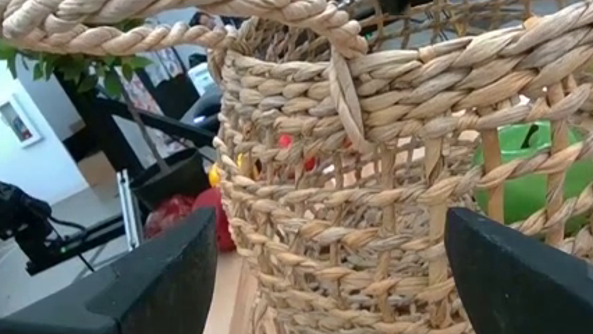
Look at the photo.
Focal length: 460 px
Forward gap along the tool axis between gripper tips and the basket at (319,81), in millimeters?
61

